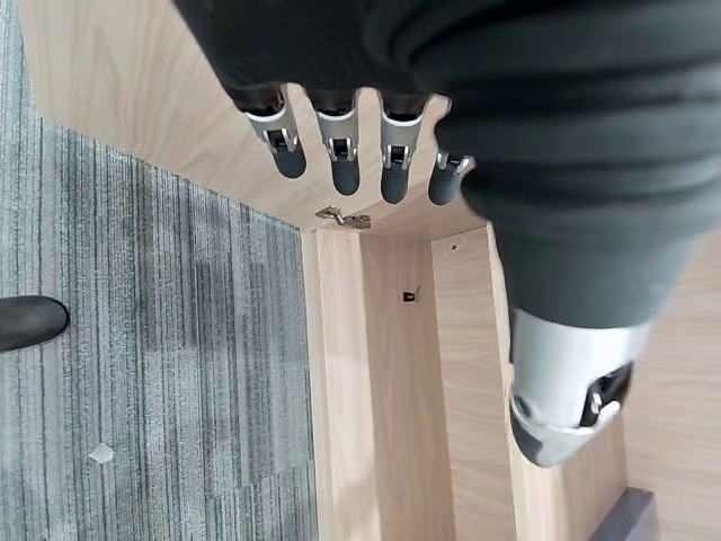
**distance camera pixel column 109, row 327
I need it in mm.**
524 millimeters.

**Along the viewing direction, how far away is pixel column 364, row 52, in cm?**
6.4 centimeters.

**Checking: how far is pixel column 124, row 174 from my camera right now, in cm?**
55.0 centimeters.

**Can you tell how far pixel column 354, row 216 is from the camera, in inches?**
24.2 inches.

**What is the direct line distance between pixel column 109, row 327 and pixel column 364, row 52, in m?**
0.607 meters.

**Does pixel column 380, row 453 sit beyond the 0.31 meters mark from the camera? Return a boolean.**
True

